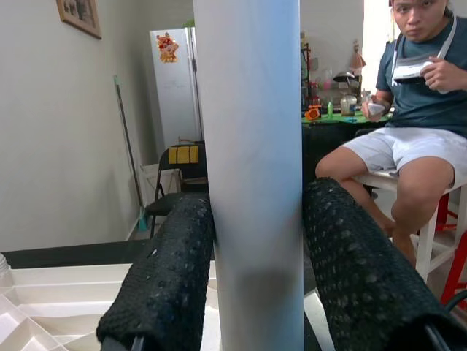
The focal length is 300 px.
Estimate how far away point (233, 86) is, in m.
0.078
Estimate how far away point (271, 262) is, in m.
0.089
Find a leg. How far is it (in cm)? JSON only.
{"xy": [420, 193], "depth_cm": 89.7}
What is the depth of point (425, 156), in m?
0.949
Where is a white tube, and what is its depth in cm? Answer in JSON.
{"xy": [246, 38], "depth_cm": 7.6}
